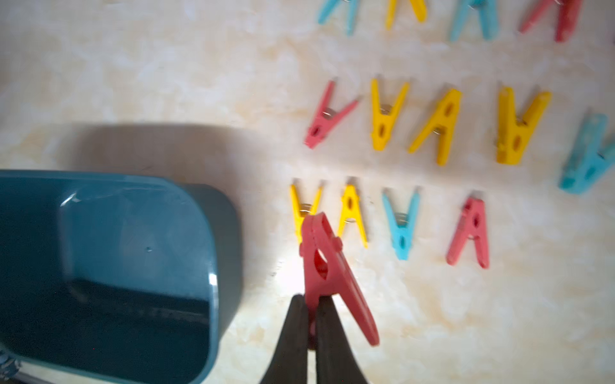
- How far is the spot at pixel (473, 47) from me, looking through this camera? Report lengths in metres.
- 0.177 m
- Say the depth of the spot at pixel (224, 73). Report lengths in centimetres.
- 21.2 cm
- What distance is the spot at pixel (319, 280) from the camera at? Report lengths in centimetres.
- 8.1 cm
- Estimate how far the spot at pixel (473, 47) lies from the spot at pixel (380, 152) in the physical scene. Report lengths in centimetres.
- 10.6 cm
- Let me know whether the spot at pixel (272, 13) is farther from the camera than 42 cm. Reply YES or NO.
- NO
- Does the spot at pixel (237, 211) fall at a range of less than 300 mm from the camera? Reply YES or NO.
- YES
